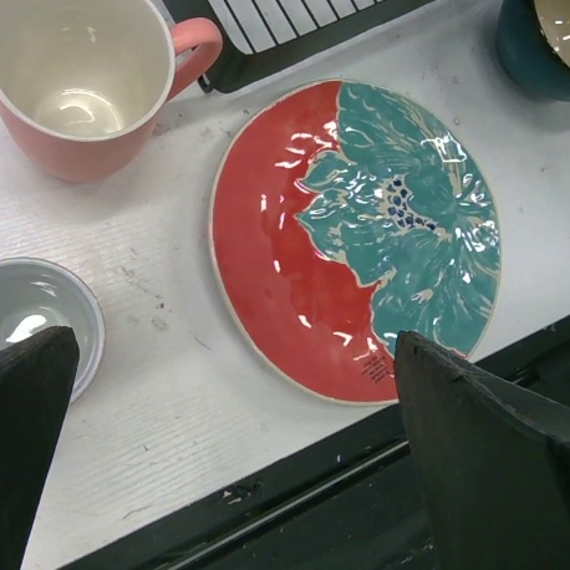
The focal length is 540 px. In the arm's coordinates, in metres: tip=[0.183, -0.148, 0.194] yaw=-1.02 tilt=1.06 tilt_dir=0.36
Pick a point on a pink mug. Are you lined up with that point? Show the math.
Pink mug: pixel (81, 46)
Spot straight below the gripper: (144, 347)
Error right in the image ~ -0.046 m
Error up in the image ~ 0.155 m
Image right, in the arm's axes = (cos(yaw), sin(yaw)) = (cos(-1.02), sin(-1.02)) = (0.523, -0.852)
Image up, in the arm's axes = (-sin(yaw), cos(yaw)) = (0.852, 0.523)
Move = error right * image right + error up * image up = -0.046 * (0.523, -0.852) + 0.155 * (0.852, 0.523) = (0.108, 0.120) m
New position = tip + move = (0.183, -0.148) + (0.108, 0.120) = (0.291, -0.028) m
Distance to move = sqrt(0.108**2 + 0.120**2) = 0.161 m
Lined up (within 0.02 m)? 0.161 >= 0.02, so no
